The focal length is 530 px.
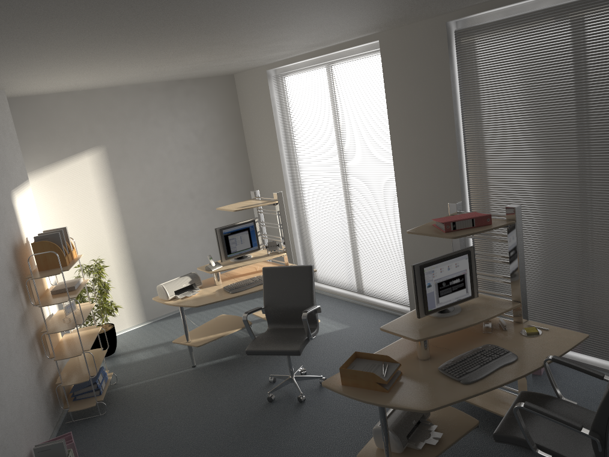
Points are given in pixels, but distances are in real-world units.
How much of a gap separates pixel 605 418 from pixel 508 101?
269cm

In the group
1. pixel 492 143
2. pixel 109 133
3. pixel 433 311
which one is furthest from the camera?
pixel 109 133

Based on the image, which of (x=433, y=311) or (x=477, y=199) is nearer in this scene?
(x=433, y=311)

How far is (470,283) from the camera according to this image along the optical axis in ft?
12.1

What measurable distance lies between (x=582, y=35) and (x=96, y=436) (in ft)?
16.1

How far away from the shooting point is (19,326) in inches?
171

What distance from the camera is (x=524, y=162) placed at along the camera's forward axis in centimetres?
439

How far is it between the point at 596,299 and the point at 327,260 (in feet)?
11.0

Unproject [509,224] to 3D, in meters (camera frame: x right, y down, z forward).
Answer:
(1.34, -0.03, 3.50)

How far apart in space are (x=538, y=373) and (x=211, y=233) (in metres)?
4.55

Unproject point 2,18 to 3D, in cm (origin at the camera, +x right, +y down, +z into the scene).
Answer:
(-133, -92, 234)

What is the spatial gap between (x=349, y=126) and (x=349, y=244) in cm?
142

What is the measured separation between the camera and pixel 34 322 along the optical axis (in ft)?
15.3

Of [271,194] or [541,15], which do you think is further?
[271,194]

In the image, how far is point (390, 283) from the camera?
6067 millimetres

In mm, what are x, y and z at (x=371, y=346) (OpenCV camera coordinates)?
(669, 1182, 5322)

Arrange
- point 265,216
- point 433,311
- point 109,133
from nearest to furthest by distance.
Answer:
point 433,311 → point 109,133 → point 265,216

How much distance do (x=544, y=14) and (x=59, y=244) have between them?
4.37m

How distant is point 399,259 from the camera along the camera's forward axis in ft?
19.2

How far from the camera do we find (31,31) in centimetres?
268

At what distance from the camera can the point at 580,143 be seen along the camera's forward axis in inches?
157

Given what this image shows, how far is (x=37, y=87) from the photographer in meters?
5.19
